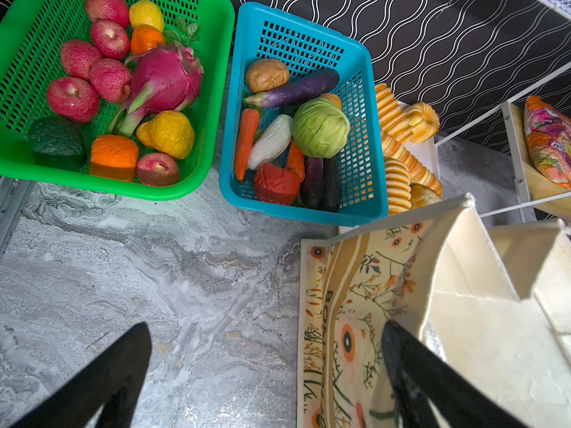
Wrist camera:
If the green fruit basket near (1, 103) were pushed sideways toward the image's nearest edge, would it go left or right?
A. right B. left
B.
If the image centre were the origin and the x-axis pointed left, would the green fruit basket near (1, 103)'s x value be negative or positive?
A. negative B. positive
B.
